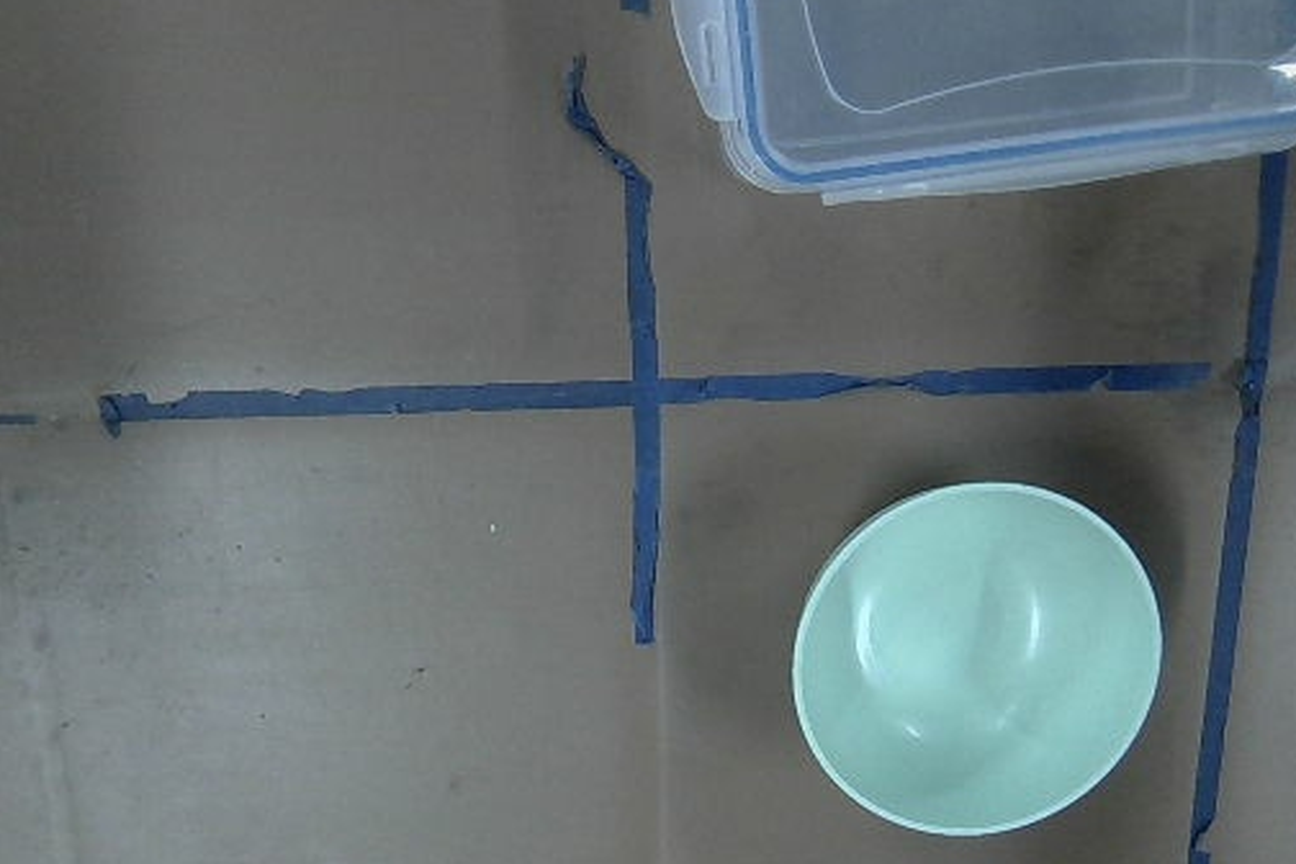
The physical width of the green bowl comes out to 13.4cm.
The photo places the green bowl at a depth of 48.6cm.
